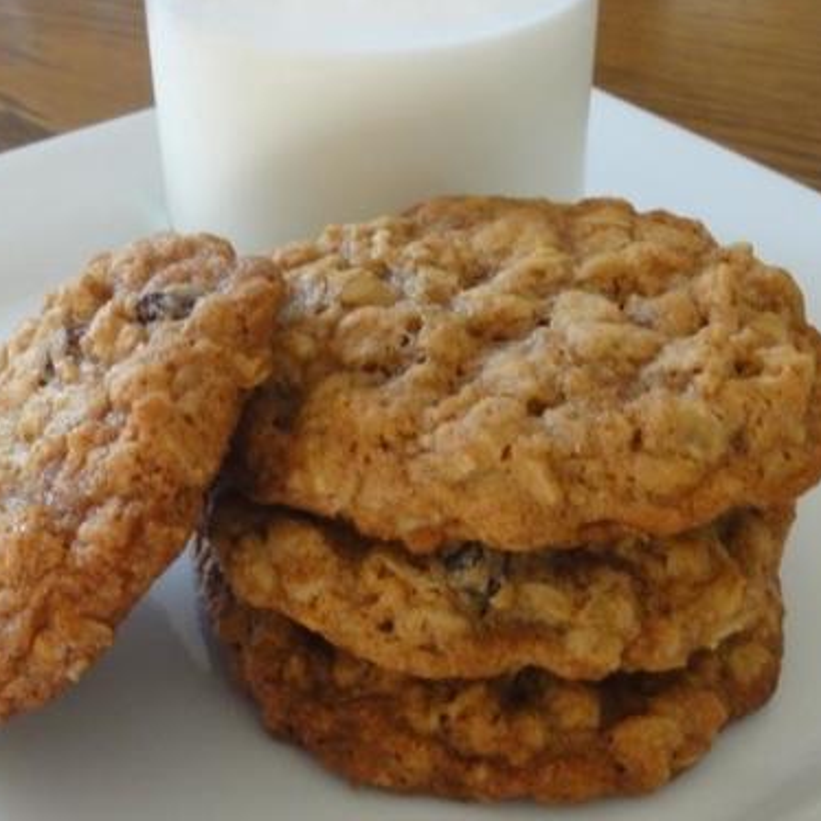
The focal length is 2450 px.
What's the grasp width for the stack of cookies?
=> A grasp on the stack of cookies requires a jaw opening of about 8.8 cm.
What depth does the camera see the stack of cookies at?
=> By my estimate, the stack of cookies is 31.3 cm from the camera.
